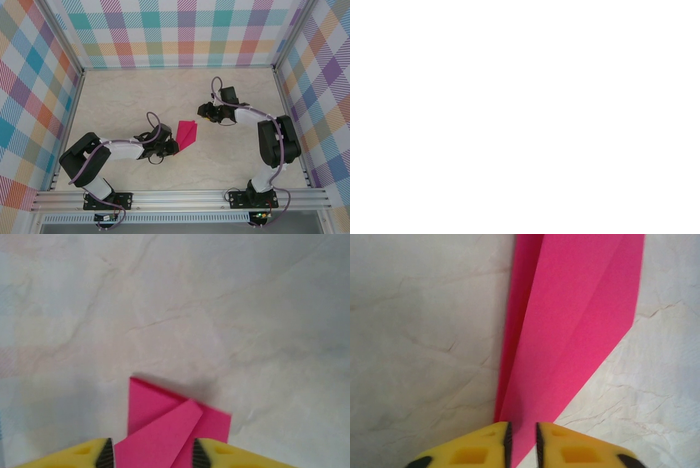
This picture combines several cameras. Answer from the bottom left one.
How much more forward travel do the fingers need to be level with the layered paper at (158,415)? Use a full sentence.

The forward distance from the fingertips along the tool axis to the layered paper at (158,415) is 8.2 cm.

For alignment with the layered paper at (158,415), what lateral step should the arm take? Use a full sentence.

The left-right offset of the layered paper at (158,415) with respect to the end effector is 0.5 cm right.

